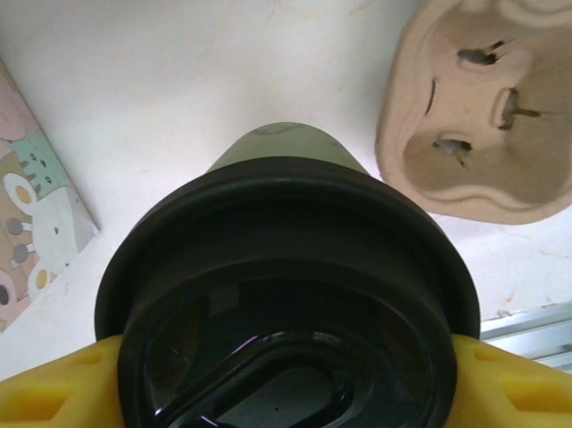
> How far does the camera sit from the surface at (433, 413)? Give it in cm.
8.1 cm
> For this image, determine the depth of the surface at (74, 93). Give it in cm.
21.5 cm
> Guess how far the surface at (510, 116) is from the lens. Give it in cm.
21.2 cm
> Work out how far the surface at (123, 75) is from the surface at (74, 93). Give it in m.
0.029 m
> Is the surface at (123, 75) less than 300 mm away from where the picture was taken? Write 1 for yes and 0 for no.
1
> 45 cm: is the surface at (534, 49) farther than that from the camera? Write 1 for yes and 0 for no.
0
